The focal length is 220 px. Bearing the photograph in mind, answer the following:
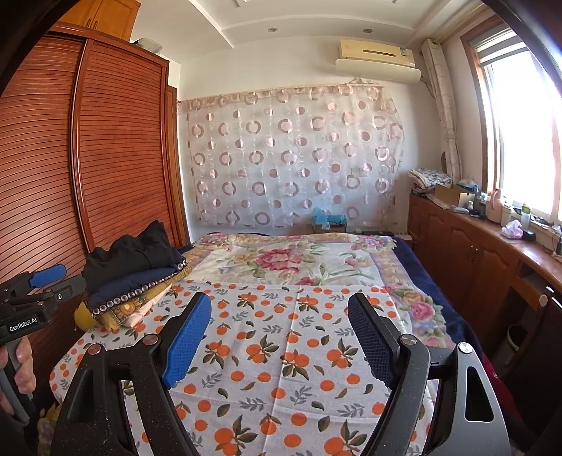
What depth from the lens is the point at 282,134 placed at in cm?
187.0

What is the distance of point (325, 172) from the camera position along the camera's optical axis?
6.420 feet

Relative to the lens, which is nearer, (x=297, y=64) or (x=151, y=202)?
(x=151, y=202)

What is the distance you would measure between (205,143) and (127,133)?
1226 mm

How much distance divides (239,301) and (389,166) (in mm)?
1924

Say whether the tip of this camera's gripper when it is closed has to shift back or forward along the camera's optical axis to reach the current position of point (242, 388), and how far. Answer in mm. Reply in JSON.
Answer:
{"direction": "forward", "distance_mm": 123}

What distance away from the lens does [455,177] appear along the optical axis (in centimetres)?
138.6

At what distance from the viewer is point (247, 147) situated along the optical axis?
1.949m

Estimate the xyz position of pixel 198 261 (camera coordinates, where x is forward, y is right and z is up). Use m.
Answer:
(1.126, -0.443, -0.120)

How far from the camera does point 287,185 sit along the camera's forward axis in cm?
204.3

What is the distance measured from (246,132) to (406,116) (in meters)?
1.579

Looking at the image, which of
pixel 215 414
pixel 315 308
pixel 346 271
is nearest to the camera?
pixel 215 414

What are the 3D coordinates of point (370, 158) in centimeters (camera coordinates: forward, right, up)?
(181.1, 83.2, 75.3)

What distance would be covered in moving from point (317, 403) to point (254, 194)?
201.7 centimetres

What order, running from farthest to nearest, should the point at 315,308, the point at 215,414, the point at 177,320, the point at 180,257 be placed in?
the point at 180,257
the point at 315,308
the point at 215,414
the point at 177,320

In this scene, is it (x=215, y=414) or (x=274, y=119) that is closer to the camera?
(x=215, y=414)

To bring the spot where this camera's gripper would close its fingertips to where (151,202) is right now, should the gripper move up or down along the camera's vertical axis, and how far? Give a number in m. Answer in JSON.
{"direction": "up", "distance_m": 0.246}

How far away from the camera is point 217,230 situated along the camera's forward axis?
2284 millimetres

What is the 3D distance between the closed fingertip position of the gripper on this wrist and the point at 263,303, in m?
0.333

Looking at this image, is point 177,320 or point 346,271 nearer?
point 177,320

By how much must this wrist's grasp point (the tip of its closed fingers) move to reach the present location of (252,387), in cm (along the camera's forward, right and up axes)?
(12.5, -4.1, -17.3)

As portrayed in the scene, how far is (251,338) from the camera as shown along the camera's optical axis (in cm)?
35.2

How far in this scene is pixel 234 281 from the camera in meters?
1.025

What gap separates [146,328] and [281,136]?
192.0 centimetres

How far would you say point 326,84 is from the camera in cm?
164.2

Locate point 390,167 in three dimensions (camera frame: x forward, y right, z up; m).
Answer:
(1.795, 1.027, 0.673)

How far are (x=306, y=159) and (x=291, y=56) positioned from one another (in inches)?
43.52
